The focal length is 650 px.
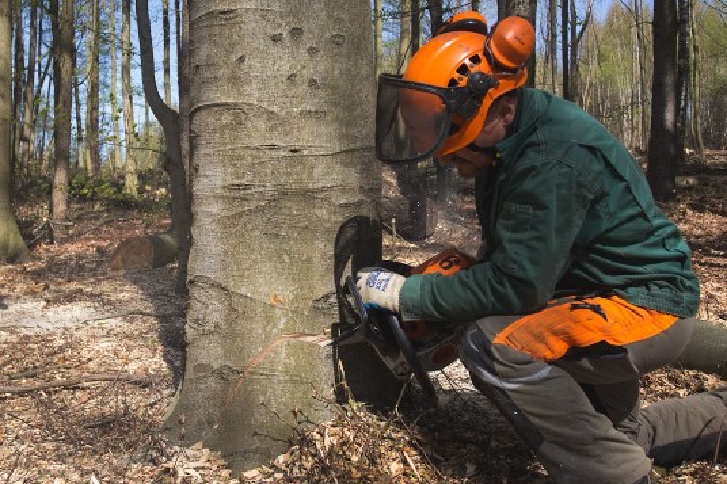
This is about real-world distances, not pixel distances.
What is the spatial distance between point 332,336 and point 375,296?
1.00 ft

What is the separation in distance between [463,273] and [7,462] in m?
1.90

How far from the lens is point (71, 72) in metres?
11.8

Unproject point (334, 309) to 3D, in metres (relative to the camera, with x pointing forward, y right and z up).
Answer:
(2.39, -0.11, -0.25)

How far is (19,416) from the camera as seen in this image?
9.52 feet

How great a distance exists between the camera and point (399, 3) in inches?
628

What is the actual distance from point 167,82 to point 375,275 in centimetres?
2239

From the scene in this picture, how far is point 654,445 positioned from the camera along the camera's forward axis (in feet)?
8.14

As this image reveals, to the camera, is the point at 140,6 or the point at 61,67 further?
the point at 61,67

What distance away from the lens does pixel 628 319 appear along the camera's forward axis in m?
2.07

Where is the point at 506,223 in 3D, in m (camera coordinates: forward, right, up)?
(2.02, 0.43, 0.06)

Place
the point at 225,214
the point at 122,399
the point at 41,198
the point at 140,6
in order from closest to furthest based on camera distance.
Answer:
the point at 225,214 → the point at 122,399 → the point at 140,6 → the point at 41,198

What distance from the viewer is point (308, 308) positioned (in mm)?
2354

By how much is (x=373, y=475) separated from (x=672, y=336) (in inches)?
40.8

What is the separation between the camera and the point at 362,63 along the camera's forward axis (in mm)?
2388

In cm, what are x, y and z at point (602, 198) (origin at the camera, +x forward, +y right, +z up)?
(207, 73, 14)

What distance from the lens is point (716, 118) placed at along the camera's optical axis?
4148 cm

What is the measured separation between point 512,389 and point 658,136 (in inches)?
415

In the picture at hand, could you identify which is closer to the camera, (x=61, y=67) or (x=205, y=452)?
(x=205, y=452)

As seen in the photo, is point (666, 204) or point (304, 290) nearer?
point (304, 290)

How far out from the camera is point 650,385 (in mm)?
3429

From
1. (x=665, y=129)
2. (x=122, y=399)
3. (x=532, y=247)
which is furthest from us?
(x=665, y=129)

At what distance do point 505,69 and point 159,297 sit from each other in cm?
415
